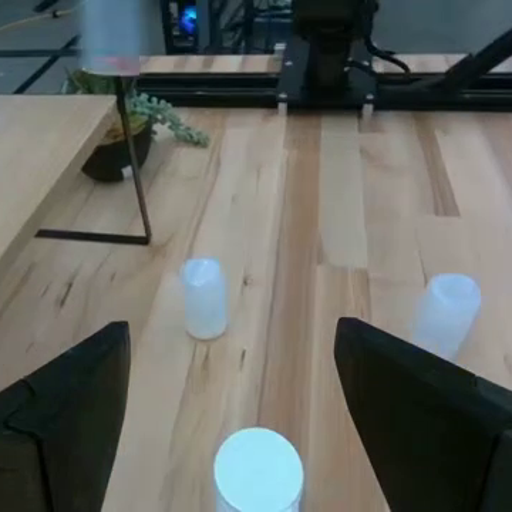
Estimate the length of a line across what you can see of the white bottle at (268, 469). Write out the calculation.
True span: about 3.9 cm
Endpoints: (214, 469), (303, 469)
Span in the image = 303 - 214 = 89 px
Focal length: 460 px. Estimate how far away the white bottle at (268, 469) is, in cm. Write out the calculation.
Depth = focal length * true span / span in the image = 460 * 3.9 / 89 = 20.2 cm
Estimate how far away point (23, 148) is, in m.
0.303
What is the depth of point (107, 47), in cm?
26.5
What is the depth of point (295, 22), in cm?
55.4
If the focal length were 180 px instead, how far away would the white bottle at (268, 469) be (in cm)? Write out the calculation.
Depth = focal length * true span / span in the image = 180 * 3.9 / 89 = 7.9 cm
